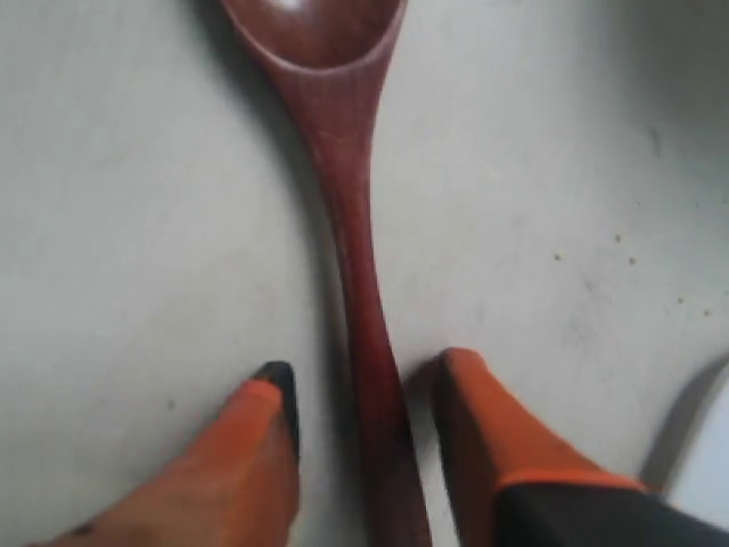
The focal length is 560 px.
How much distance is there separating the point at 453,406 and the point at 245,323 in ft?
0.156

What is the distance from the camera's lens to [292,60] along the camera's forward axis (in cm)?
10.9

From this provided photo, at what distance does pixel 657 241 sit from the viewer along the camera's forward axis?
0.464ft

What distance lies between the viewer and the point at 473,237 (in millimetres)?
131

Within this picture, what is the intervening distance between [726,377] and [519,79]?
0.092 m

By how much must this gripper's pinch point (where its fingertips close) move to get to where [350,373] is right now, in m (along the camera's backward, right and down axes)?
(-0.003, -0.004, -0.007)

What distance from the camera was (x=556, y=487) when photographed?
0.070m

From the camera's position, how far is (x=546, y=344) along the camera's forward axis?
0.454 feet

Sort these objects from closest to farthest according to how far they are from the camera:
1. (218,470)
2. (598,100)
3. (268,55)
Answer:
(218,470), (268,55), (598,100)

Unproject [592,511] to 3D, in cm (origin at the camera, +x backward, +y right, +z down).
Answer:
(-6.4, 2.6, 2.9)

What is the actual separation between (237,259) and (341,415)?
0.043 metres

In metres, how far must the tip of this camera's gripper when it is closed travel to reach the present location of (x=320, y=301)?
0.025

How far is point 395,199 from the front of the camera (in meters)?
0.125

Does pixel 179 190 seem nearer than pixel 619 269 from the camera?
Yes

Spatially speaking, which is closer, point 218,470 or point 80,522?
point 218,470

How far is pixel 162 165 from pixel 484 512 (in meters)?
0.087

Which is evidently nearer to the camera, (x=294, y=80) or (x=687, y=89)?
(x=294, y=80)

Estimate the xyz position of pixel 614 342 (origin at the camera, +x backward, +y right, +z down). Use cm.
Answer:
(-14.3, 6.3, 2.3)

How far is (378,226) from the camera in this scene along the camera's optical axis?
4.94 inches

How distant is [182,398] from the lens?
121 millimetres

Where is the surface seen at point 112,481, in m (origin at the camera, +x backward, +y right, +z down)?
(-0.120, -0.053, 0.049)

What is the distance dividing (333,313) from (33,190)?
6.4 cm

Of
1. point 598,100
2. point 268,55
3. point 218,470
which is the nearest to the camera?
point 218,470

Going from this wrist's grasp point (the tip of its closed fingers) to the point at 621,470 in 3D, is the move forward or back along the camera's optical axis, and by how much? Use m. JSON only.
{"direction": "forward", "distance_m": 0.027}

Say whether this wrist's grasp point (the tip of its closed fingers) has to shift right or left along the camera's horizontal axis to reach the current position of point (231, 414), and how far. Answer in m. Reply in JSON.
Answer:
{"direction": "left", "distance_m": 0.023}

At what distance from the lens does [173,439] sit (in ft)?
0.398

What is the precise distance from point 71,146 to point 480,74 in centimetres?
8.7
